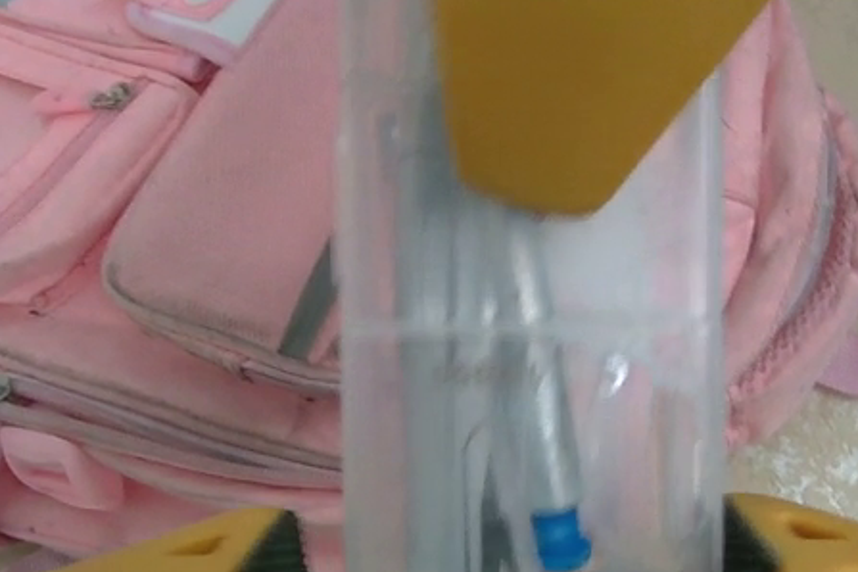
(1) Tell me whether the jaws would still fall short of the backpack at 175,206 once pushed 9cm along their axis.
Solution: yes
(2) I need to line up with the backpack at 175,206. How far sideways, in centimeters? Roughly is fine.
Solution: 10 left
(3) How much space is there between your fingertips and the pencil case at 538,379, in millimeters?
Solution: 23
